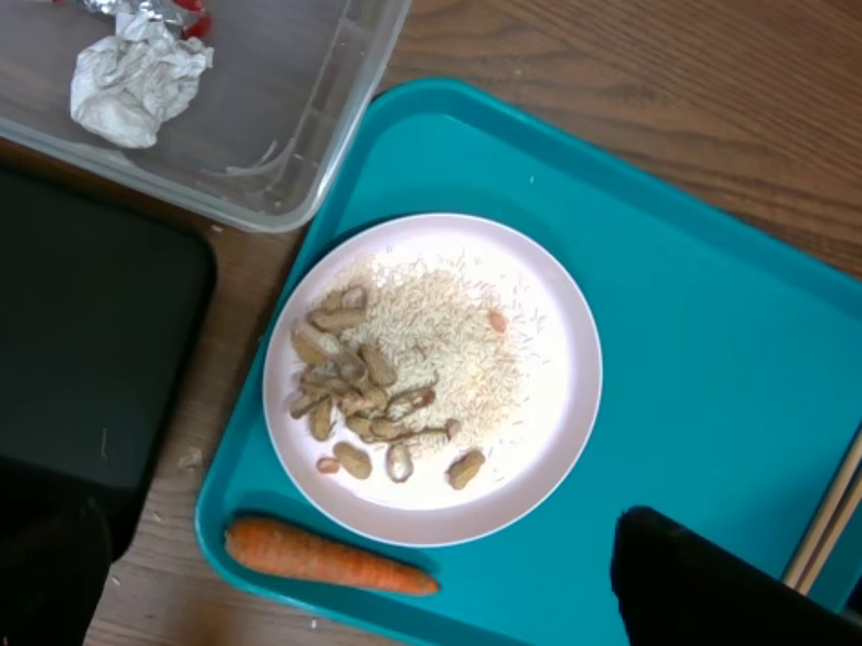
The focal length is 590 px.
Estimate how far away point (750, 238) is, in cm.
33.5
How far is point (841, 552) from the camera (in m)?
0.382
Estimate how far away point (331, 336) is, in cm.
31.4
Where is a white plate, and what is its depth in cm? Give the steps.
Position in the image: (371, 507)
Edge pixels: (264, 380), (601, 380)
Span in the image = 601 - 264 = 337 px
Actual span ≈ 18.6 cm
Depth = focal length · actual span / span in the image = 590 · 18.6 / 337 = 32.6 cm
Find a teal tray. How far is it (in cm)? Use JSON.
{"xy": [754, 343], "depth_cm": 35.7}
